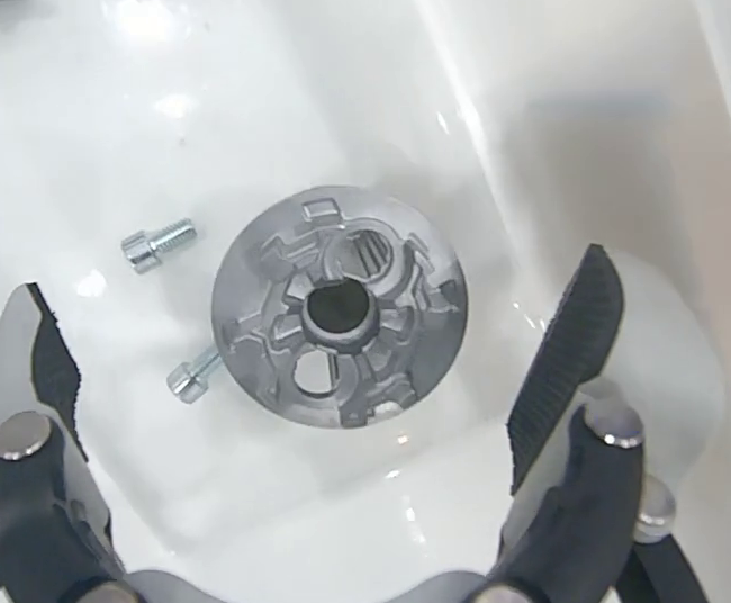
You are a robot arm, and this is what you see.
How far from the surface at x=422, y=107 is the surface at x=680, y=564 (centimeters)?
Straight line: 13.0 cm.

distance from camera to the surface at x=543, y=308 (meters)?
0.195 m, roughly.

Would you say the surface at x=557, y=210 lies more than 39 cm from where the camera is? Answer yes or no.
no

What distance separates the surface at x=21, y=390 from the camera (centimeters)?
I'd say 9.0 cm.

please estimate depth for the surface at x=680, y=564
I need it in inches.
About 3.3 in.

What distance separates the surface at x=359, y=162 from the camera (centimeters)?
17.0 cm, roughly.

